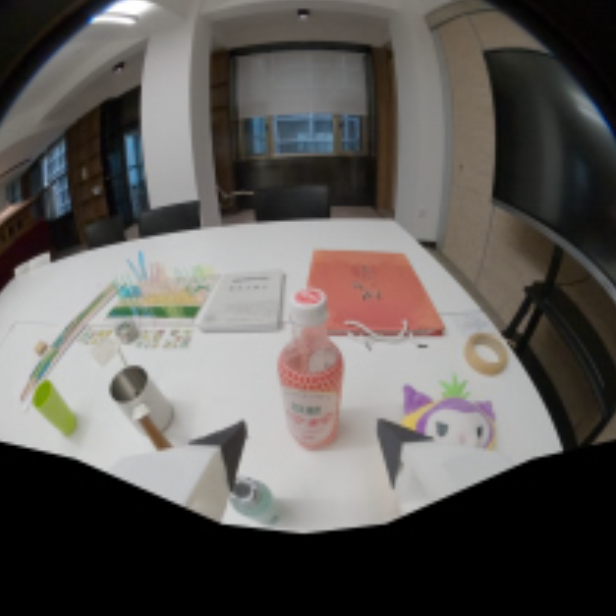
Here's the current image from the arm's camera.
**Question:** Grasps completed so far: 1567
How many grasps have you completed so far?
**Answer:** 1567 grasps

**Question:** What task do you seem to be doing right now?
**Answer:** I seem to be reaching toward the pink drink bottle, perhaps to pick it up.

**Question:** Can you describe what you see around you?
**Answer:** I'm over a white table in a room with a window, dark chairs and a large black screen on a stand. On the table are a pink drink bottle with a white cap, a metal mug with a brown handle, a lime green cup, a roll of tape, a purple and white plush character and a large orange-red folder. There is also a small teal bottle near my gripper.

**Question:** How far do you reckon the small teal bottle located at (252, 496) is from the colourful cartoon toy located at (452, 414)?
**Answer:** 22.9 centimetres.

